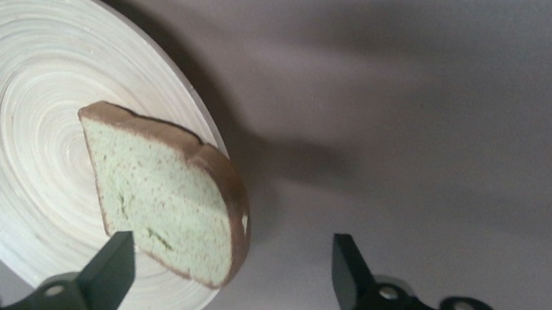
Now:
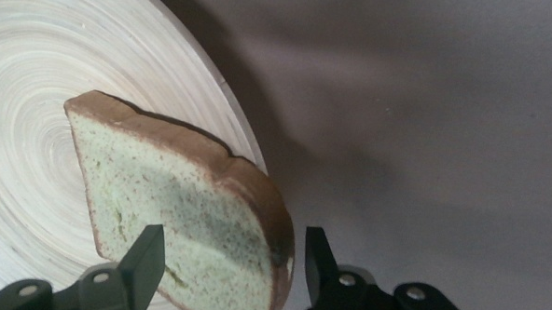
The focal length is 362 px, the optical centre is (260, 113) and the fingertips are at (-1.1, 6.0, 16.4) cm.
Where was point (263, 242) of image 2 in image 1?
[222, 202]
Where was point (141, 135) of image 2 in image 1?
[135, 131]
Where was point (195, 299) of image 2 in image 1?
[180, 258]
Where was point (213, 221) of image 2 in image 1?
[188, 191]
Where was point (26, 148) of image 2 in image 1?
[47, 150]
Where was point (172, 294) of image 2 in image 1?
[164, 258]
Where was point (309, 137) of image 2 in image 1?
[264, 130]
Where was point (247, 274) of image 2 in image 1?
[214, 230]
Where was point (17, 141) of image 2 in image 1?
[40, 144]
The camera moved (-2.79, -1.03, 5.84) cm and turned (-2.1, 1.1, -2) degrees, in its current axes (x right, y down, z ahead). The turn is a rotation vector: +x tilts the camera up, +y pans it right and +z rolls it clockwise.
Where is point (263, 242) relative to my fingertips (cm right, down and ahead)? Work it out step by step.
Match in image 1: (222, 202)
Lens distortion: small
Corrected for the turn = (222, 202) rotated by (2.1, -1.1, 2) degrees = (212, 187)
Disparity in y = 187 - 242 = -55 px
Pixels from centre = 187 - 113 = 74 px
Depth = (focal length * move down - pixels from centre * move ahead) / disparity = (362 * (-1.03) - 74 * 5.84) / (-55) = (-372.86 - 432.16) / (-55) = -805.02 / (-55) = 14.6 cm
Right of the camera = (x - centre x) * depth / focal length = (263 - 260) * 14.6 / 362 = 0.1 cm
Down from the camera = (y - centre y) * depth / focal length = (242 - 113) * 14.6 / 362 = 5.2 cm
From the fingertips = (right, down, depth) - fingertips = (0.1, 5.2, 14.6) - (-1.1, 6.0, 16.4) = (1.2, -0.8, -1.8) cm
Between the fingers? yes
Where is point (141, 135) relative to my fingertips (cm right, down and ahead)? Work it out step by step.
Match in image 1: (135, 131)
Lens distortion: small
Corrected for the turn = (135, 131) rotated by (2.1, -1.1, 2) degrees = (127, 113)
Disparity in y = 113 - 135 = -22 px
Pixels from centre = 113 - 113 = 0 px
Depth = (focal length * move down - pixels from centre * move ahead) / disparity = (362 * (-1.03) - 0 * 5.84) / (-22) = (-372.86 - 0) / (-22) = -372.86 / (-22) = 16.9 cm
Right of the camera = (x - centre x) * depth / focal length = (141 - 260) * 16.9 / 362 = -5.6 cm
Down from the camera = (y - centre y) * depth / focal length = (135 - 113) * 16.9 / 362 = 1.0 cm
From the fingertips = (right, down, depth) - fingertips = (-5.6, 1.0, 16.9) - (-1.1, 6.0, 16.4) = (-4.5, -5.0, 0.5) cm
Between the fingers? no
